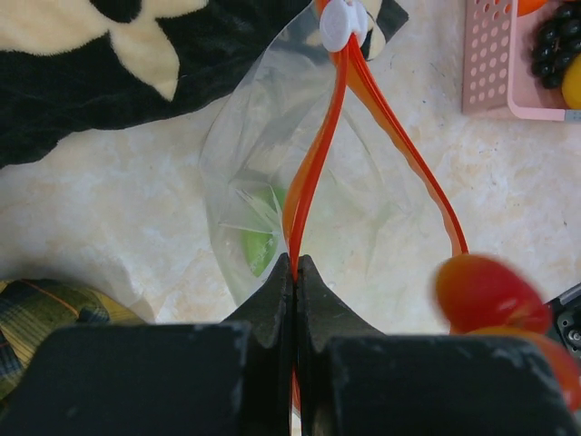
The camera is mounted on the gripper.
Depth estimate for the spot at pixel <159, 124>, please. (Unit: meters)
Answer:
Estimated at 0.357 meters.
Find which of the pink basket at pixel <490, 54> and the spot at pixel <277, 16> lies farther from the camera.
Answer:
The pink basket at pixel <490, 54> lies farther out.
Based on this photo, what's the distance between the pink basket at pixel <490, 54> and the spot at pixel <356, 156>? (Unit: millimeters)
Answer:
That's roughly 170 millimeters.
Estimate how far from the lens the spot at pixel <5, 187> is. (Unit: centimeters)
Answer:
33.9 centimeters from the camera.
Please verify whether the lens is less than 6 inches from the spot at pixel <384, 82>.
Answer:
No.
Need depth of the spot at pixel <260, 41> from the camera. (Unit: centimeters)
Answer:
27.7 centimeters or so.
